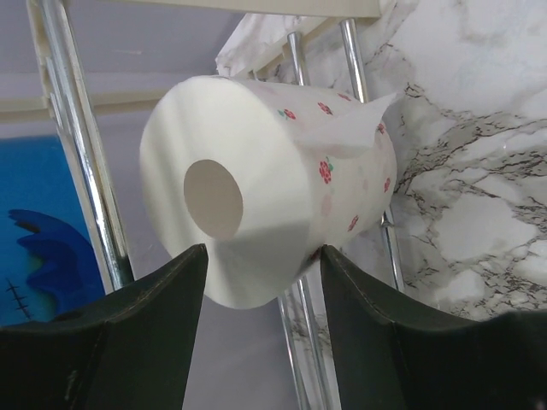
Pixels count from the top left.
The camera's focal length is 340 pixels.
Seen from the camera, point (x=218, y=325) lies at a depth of 418mm.
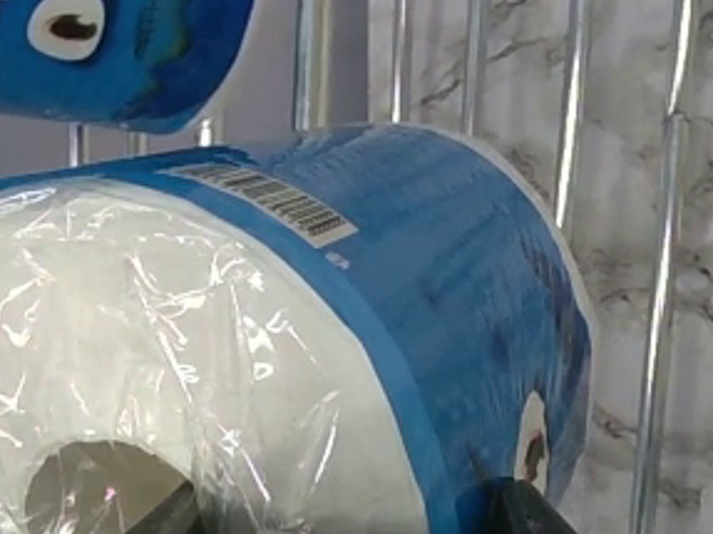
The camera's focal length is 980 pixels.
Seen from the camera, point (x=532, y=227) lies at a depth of 204mm.
